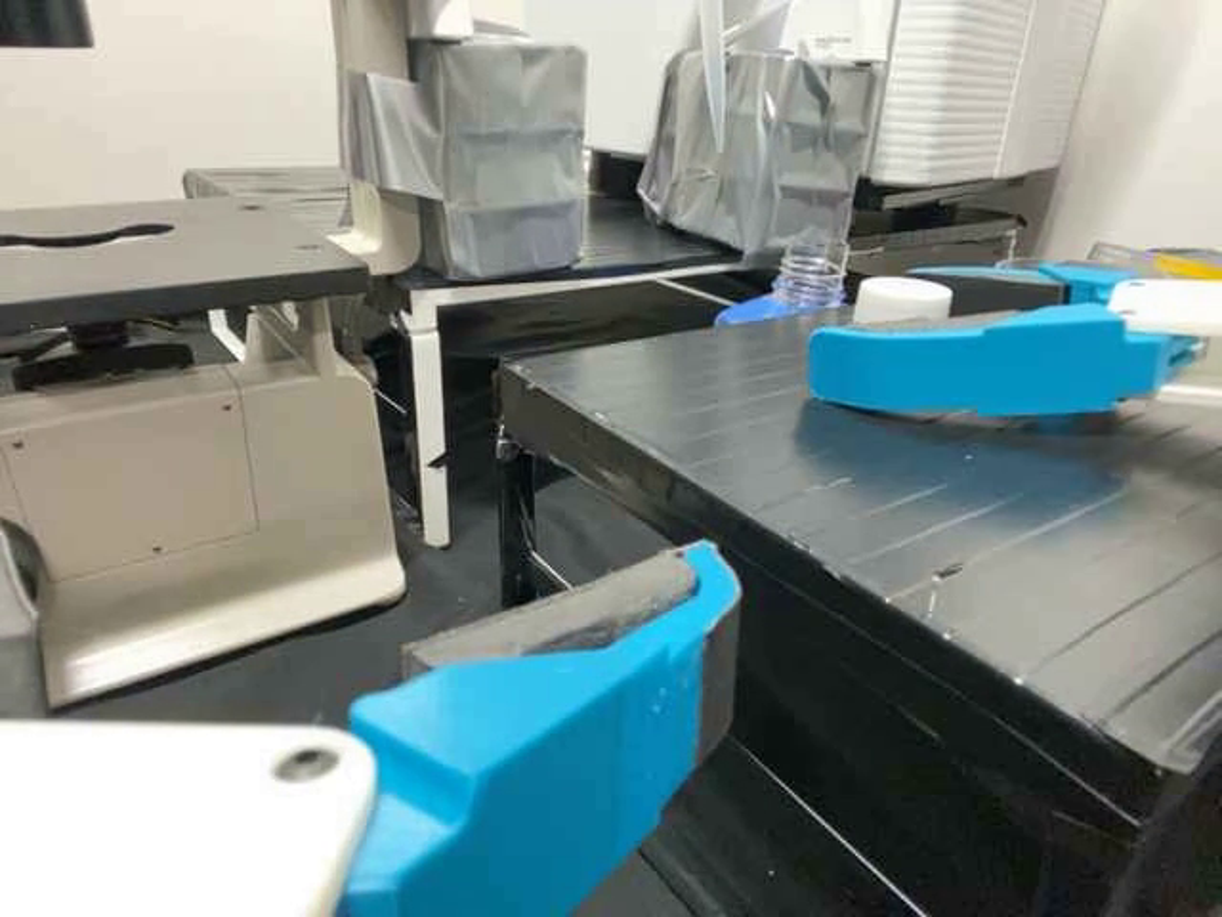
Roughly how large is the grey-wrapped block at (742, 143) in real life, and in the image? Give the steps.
Actual size ≈ 13.9 cm
Endpoints: (657, 123), (860, 172)
Apparent size = √((860 − 657)² + (172 − 123)²) = 209 px
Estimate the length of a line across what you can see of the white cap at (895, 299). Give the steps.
Actual size ≈ 3.7 cm
Endpoints: (858, 299), (951, 299)
Apparent size = 951 − 858 = 93 px
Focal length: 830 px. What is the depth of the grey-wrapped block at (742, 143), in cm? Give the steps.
Depth = focal length × actual size / apparent size = 830 × 13.9 / 209 = 55.2 cm
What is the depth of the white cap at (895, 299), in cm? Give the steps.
Depth = focal length × actual size / apparent size = 830 × 3.7 / 93 = 33.0 cm
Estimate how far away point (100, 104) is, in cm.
80.9
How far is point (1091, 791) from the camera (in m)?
0.16
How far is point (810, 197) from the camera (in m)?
0.52
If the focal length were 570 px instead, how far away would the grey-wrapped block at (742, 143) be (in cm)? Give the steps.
Depth = focal length × actual size / apparent size = 570 × 13.9 / 209 = 37.9 cm
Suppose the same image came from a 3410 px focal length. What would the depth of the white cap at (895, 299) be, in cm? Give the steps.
Depth = focal length × actual size / apparent size = 3410 × 3.7 / 93 = 135.7 cm
